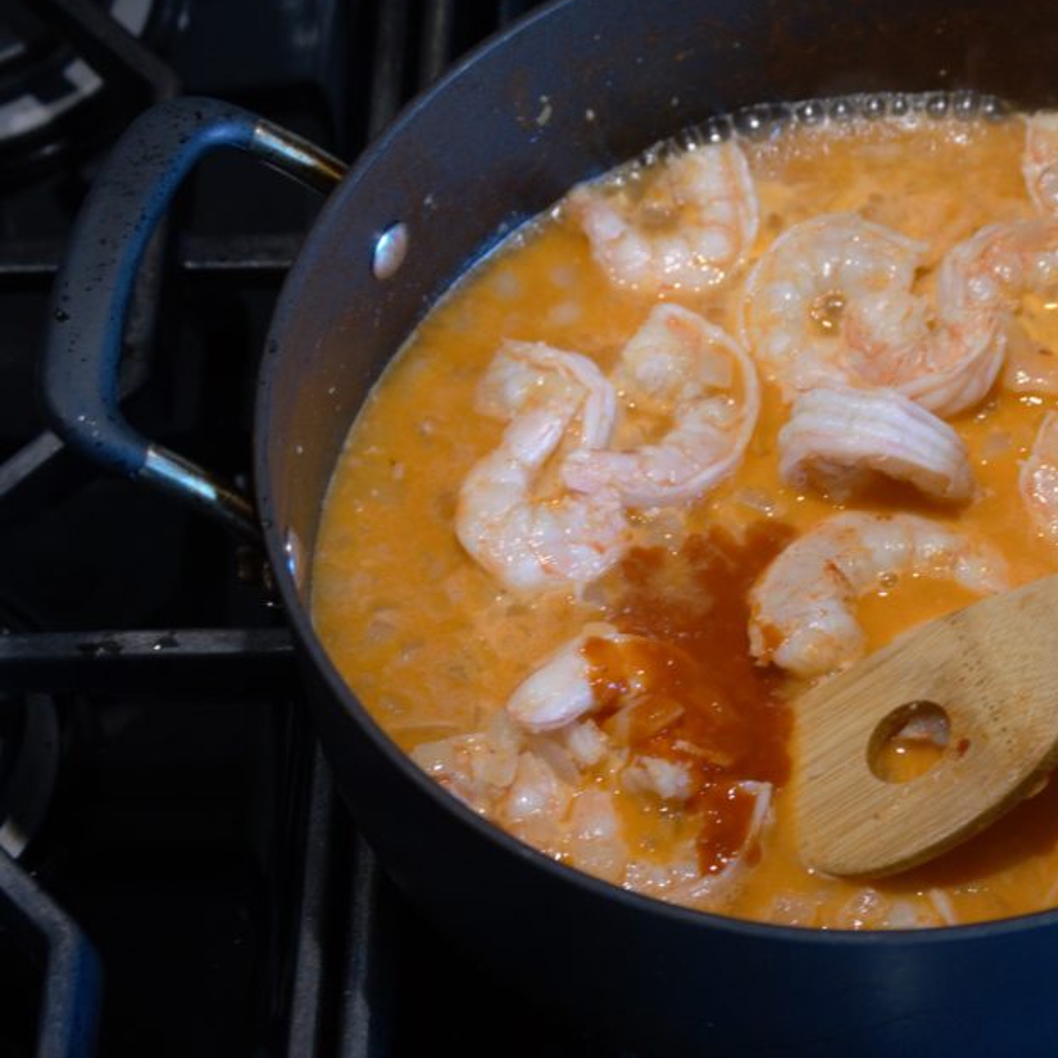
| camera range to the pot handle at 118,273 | 62.1 cm |
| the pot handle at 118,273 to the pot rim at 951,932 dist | 23.2 cm |
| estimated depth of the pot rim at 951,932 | 55.4 cm |
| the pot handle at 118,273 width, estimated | 8.2 cm |
